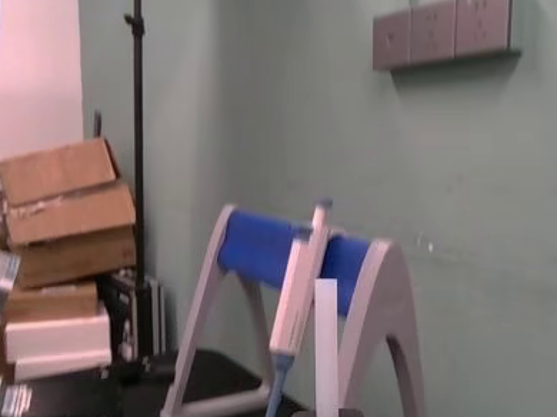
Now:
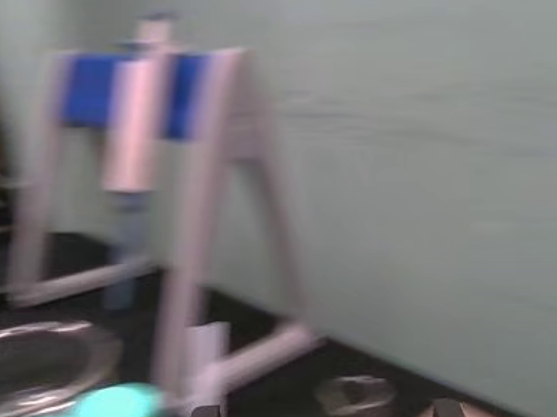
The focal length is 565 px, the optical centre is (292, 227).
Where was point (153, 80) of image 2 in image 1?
[314, 259]
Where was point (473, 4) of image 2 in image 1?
out of view
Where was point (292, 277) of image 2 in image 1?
out of view
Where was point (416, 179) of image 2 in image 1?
[542, 338]
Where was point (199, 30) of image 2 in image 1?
[335, 171]
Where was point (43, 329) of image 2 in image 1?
out of view
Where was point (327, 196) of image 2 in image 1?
[449, 340]
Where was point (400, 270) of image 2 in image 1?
out of view
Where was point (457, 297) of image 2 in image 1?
out of view
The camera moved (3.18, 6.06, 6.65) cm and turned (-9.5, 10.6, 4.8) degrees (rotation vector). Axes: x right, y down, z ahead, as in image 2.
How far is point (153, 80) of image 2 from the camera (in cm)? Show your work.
Same point in image 1: (314, 259)
Lens distortion: small
Corrected for the turn = (314, 259) rotated by (9.5, -10.6, -4.8) degrees = (207, 167)
Disparity in y = 167 − 80 = 87 px
Pixels from centre = 167 − 227 = -60 px
Depth = (focal length × move down − pixels from centre × move ahead) ÷ disparity = (565 × 6.06 − (-60) × 6.65) ÷ 87 = (3423.9 − (-399)) ÷ 87 = 3822.9 ÷ 87 = 43.9 cm
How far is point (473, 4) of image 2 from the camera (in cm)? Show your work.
Same point in image 1: out of view, so can't triangulate
Depth ≈ 64.4 cm
